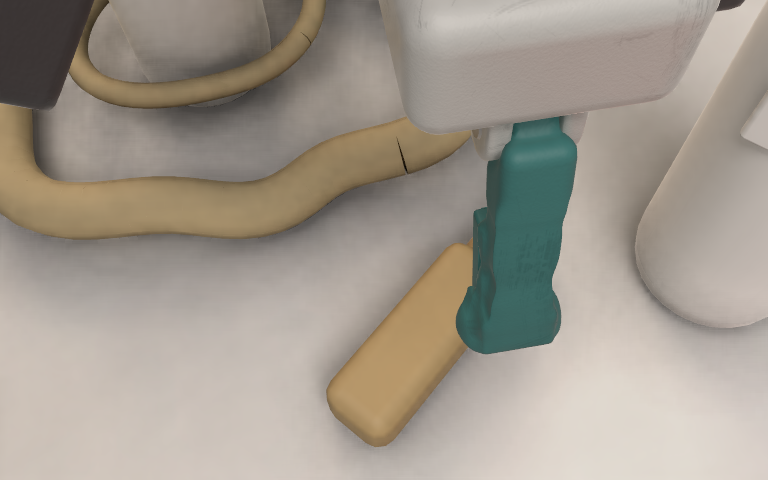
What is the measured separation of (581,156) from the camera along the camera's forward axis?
363 millimetres

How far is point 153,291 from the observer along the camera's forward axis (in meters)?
0.334

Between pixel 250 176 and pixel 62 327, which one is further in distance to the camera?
pixel 250 176

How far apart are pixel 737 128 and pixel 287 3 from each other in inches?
10.62

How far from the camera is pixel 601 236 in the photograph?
1.120 ft

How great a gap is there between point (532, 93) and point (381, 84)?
0.281m

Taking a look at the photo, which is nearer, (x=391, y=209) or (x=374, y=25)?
(x=391, y=209)

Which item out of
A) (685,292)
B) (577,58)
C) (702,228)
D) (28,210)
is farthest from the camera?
(28,210)

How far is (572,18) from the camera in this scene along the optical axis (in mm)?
102

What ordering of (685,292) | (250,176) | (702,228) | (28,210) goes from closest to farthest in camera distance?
(702,228), (685,292), (28,210), (250,176)

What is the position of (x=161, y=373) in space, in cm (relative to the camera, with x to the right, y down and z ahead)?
(-9.6, 5.8, 31.6)

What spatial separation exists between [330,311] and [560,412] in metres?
0.108

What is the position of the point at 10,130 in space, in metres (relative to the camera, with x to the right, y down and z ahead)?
(-0.177, -0.052, 0.347)

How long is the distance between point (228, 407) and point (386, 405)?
74 mm

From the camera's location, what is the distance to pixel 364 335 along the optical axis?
322 millimetres

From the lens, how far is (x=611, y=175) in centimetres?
35.7

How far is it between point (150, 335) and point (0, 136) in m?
0.120

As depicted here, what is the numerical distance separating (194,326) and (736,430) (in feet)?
0.766

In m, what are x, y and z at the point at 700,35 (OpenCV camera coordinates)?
(0.048, -0.031, 0.110)

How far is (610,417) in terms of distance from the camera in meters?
0.302

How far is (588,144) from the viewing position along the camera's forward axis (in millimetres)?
366

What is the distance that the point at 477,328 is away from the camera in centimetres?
17.1

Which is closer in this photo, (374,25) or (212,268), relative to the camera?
(212,268)
